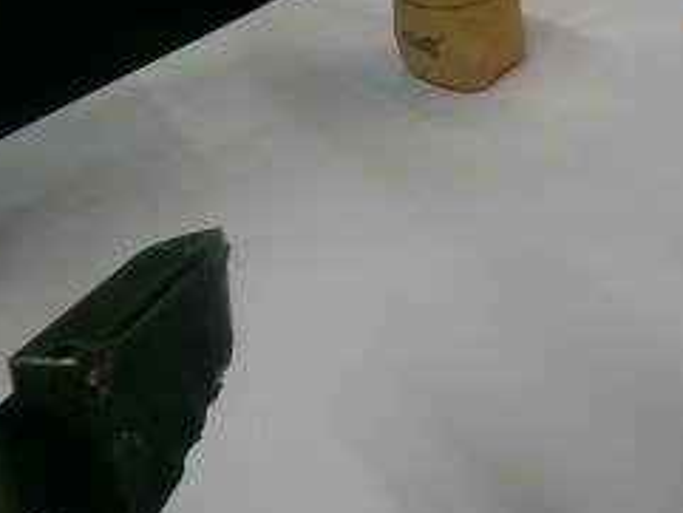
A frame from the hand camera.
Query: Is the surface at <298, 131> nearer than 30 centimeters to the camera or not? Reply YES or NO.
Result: NO
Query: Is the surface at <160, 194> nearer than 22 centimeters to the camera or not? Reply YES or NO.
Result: NO
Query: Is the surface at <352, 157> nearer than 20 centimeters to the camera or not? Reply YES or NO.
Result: NO
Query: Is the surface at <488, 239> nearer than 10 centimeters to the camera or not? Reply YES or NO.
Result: NO
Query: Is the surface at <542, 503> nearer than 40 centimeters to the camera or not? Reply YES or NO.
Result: YES
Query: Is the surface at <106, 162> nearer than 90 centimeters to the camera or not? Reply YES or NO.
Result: YES
